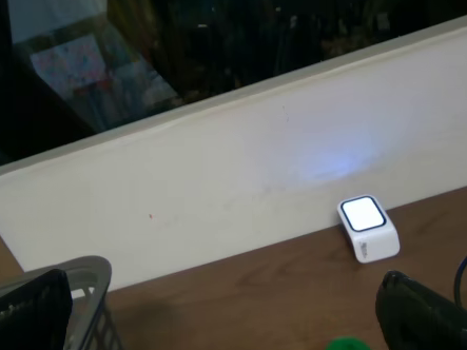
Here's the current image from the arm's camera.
how far forward along the approach axis is the basket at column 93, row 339 relative to the finger tips
Measure in cm. 18.9 cm
How much left-right adjustment before the fingers are lined up with the basket, in cm? left 14.5 cm
vertical gripper-frame offset to the basket, in cm? down 27.4 cm
